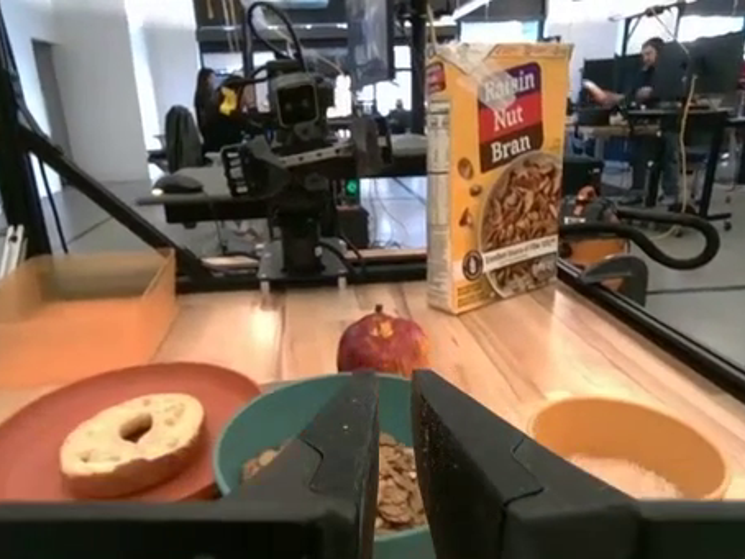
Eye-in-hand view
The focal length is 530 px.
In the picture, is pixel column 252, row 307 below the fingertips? No.
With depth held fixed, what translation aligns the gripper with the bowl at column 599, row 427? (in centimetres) Right 11.3 centimeters and down 9.6 centimeters.
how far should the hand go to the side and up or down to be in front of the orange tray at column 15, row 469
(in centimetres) Left 23.8 centimeters and down 18.0 centimeters.
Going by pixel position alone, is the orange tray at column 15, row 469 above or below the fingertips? Below.
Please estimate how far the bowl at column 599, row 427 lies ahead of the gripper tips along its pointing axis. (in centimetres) 12.8 centimeters.
